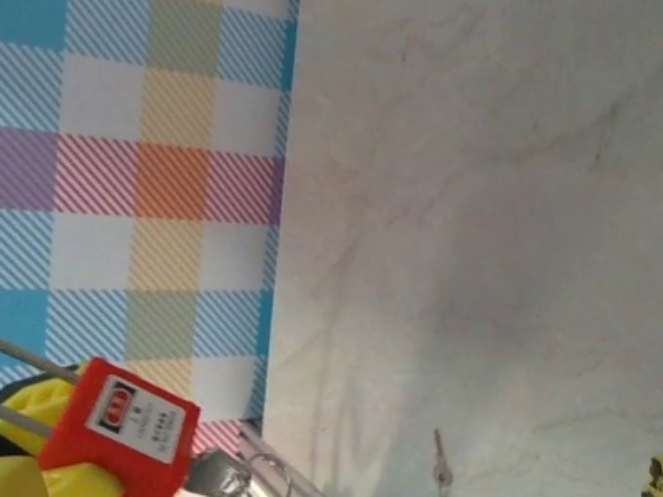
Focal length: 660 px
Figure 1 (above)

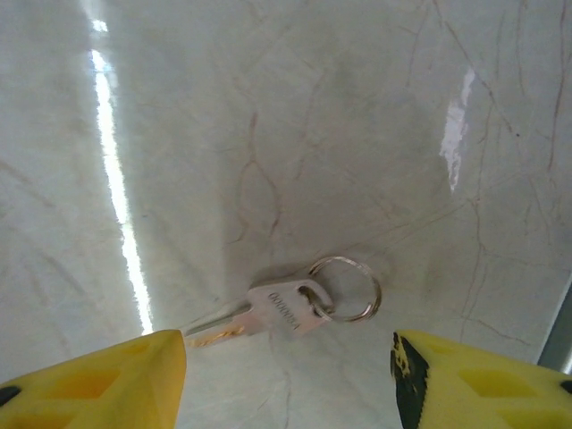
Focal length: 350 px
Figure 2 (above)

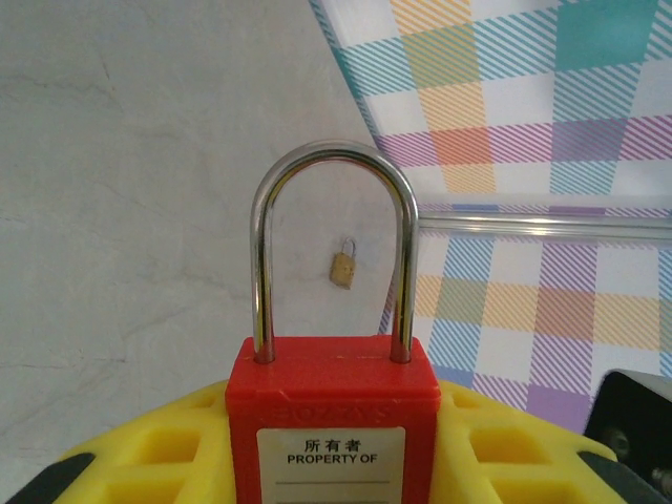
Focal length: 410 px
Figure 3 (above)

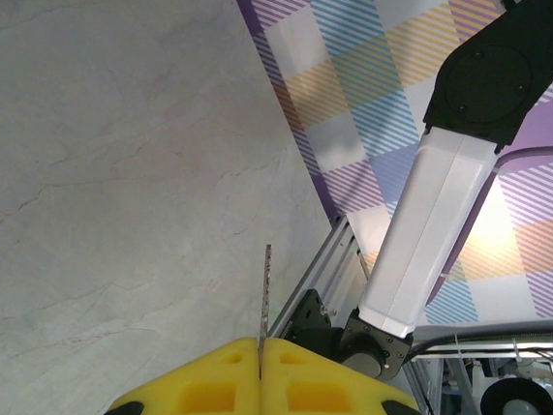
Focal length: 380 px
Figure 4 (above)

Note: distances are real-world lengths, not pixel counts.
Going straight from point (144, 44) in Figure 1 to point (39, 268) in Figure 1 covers 280 mm.
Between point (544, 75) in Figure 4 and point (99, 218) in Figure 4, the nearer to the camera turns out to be point (544, 75) in Figure 4.
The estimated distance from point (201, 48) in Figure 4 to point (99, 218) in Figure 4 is 264 mm.
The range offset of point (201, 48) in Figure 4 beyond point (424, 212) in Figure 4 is 139 mm.
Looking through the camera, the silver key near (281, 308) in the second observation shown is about 108 mm away.
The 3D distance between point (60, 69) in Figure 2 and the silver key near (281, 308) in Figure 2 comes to 87 mm.
